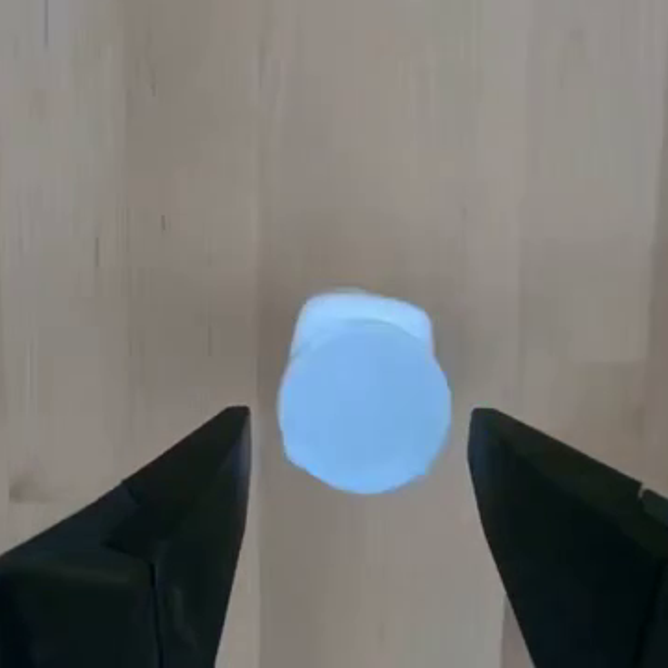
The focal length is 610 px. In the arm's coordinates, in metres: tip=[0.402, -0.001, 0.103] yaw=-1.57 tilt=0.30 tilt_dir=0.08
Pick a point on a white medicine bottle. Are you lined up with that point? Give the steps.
White medicine bottle: at (360, 403)
Going straight down, the gripper lands at: (353, 406)
Gap right in the image: about 0.002 m
Gap up in the image: about 0.001 m
Image right, in the arm's axes = (cos(yaw), sin(yaw)) = (cos(-1.57), sin(-1.57)) = (0.001, -1.000)
Image up, in the arm's axes = (-sin(yaw), cos(yaw)) = (1.000, 0.001)
Move = gap right * image right + gap up * image up = 0.002 * (0.001, -1.000) + 0.001 * (1.000, 0.001) = (0.001, -0.002) m
Target = tip + move = (0.402, -0.001) + (0.001, -0.002) = (0.403, -0.003) m
Distance to move = sqrt(0.001^2 + (-0.002)^2) = 0.002 m
Lined up (within 0.02 m)? 0.002 < 0.02, so yes
